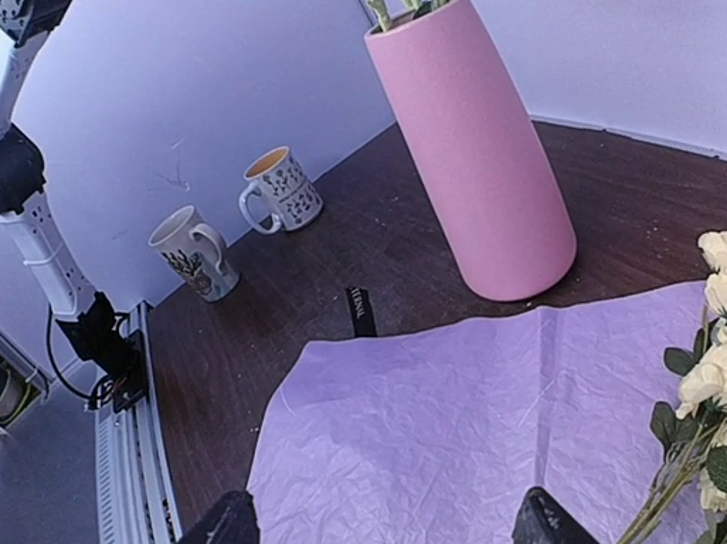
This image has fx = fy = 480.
Which is safer from a crop that removes the top part of the photo, the pale yellow rose at (x=726, y=248) or the vase?

The pale yellow rose.

Splitting the picture with one vertical line so the vase and the pale yellow rose at (x=726, y=248) land on different sides, which side gets the pale yellow rose at (x=726, y=248): left or right?

Right.

If the aim is to nudge the pale yellow rose at (x=726, y=248) so it ends up nearer the vase, should the gripper contact the pale yellow rose at (x=726, y=248) on its right or left side from the camera's perspective?

Right.

